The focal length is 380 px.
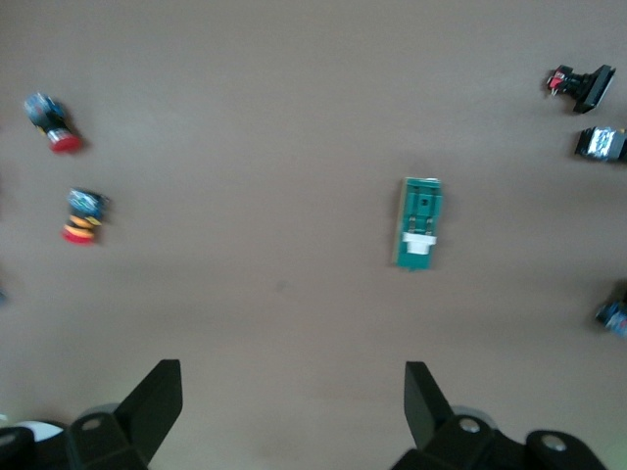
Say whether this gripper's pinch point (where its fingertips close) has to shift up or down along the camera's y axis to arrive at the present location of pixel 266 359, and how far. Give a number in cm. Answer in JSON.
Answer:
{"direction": "down", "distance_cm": 12.0}

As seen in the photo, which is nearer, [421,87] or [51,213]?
[421,87]

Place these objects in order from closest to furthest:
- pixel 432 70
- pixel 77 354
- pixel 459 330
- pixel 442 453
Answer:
pixel 442 453, pixel 432 70, pixel 459 330, pixel 77 354

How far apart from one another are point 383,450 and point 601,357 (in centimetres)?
34.2

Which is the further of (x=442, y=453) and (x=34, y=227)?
(x=34, y=227)

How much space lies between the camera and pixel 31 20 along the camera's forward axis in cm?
52.9

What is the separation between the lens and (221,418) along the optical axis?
590 millimetres

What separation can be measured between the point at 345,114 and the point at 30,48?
1.495ft

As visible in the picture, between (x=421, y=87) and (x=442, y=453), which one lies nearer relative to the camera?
(x=442, y=453)

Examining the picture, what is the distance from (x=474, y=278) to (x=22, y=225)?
0.676 metres

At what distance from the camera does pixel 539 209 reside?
1.689ft

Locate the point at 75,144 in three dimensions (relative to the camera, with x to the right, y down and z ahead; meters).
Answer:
(-0.346, -0.136, 0.541)

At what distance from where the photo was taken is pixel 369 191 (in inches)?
20.77

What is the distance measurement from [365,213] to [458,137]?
6.35 inches

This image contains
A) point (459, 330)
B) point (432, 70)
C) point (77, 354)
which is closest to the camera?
point (432, 70)

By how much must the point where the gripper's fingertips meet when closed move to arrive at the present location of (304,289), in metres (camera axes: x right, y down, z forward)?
(-0.008, 0.011, 0.388)

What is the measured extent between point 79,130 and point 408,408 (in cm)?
59.4

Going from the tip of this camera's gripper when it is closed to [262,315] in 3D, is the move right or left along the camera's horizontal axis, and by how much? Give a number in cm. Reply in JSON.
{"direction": "left", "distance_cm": 7.0}

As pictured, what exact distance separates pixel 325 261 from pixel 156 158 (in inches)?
11.22

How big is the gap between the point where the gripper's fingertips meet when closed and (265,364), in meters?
0.434

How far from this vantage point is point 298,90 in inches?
20.31

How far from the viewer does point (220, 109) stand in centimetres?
52.7

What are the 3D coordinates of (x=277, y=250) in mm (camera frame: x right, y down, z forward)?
(-56, 16, 548)

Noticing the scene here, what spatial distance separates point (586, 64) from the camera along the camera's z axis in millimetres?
486

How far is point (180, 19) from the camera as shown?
514 mm

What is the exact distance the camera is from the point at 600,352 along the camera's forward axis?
1.753 ft

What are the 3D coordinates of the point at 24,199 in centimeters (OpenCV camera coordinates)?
(-44.0, -6.0, 56.6)
